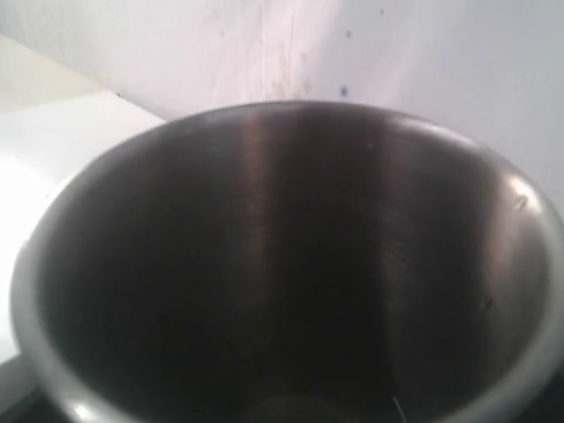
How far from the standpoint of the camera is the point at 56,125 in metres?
0.761

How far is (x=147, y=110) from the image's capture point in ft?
2.760

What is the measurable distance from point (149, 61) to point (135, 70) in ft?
0.215

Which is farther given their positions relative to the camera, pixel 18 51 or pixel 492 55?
pixel 18 51

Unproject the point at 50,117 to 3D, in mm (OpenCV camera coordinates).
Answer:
(-441, -144, 796)

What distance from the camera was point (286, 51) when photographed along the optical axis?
0.518 metres

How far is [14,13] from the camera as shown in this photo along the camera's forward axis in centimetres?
120.5

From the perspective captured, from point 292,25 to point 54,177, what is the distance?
1.238 feet

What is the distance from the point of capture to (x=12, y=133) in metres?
0.726

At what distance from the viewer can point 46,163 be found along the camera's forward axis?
0.626 metres

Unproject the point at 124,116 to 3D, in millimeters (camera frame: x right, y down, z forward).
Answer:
(-308, -147, 805)

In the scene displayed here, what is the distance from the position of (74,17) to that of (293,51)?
0.673 meters

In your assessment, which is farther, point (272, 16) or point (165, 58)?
point (165, 58)

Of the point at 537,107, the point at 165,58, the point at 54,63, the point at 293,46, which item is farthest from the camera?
the point at 54,63

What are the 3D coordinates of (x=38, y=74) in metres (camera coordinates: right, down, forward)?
(-0.622, -0.300, 1.068)

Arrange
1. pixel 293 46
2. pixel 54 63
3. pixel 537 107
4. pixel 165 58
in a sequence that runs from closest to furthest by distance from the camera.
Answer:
1. pixel 537 107
2. pixel 293 46
3. pixel 165 58
4. pixel 54 63

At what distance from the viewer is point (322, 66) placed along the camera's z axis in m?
0.484

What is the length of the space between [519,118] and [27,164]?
2.047ft

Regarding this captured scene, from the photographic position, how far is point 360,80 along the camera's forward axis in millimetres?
450

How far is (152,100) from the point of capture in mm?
810

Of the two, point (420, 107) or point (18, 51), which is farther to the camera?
point (18, 51)

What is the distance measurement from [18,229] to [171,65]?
0.371m

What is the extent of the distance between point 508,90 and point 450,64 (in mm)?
54
